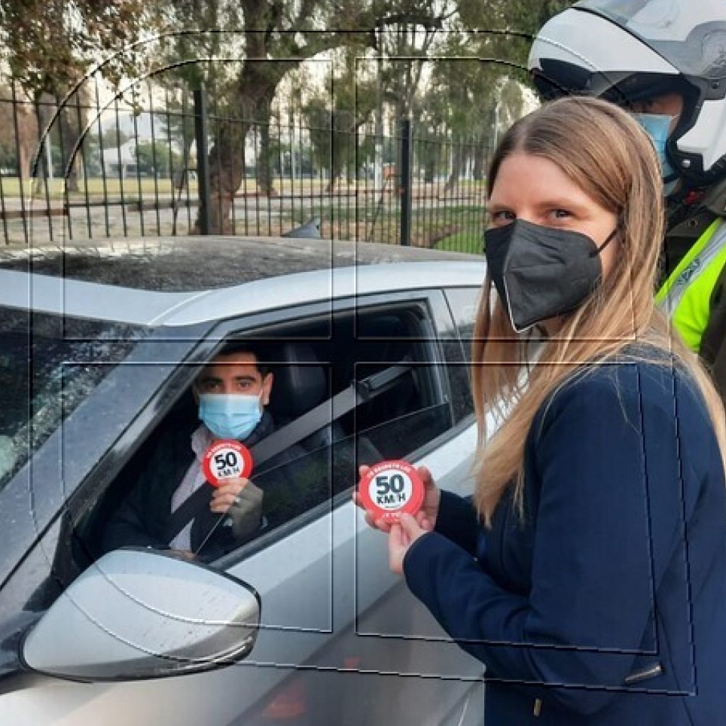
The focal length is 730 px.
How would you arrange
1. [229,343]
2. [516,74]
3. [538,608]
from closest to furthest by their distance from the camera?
[538,608]
[516,74]
[229,343]

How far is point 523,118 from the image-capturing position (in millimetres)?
1028

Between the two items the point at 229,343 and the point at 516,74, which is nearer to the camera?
the point at 516,74

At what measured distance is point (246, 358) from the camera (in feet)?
4.95

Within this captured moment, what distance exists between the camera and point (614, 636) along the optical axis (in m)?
0.86

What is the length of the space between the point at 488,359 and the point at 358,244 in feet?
1.34

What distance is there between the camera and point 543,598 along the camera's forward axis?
0.86m

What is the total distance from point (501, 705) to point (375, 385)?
2.47ft

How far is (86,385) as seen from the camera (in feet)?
4.36

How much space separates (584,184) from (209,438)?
0.86 m

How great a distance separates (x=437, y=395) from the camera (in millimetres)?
1950

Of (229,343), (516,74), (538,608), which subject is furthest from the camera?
(229,343)

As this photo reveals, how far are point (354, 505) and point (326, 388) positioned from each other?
11.3 inches

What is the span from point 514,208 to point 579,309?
0.16 m

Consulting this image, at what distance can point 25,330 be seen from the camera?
4.87ft

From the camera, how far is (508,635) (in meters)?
0.91

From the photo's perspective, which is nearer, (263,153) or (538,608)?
(538,608)

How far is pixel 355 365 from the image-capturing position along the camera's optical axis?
5.50ft

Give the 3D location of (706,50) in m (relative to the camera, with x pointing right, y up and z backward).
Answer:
(0.70, 0.64, -1.50)

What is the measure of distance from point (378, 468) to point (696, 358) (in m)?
0.53

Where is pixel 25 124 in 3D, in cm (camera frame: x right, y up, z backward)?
(-91, 65, -200)

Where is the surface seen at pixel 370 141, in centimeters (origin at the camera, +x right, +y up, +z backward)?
(1, 37, -123)

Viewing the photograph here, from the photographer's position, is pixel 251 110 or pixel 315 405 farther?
pixel 315 405
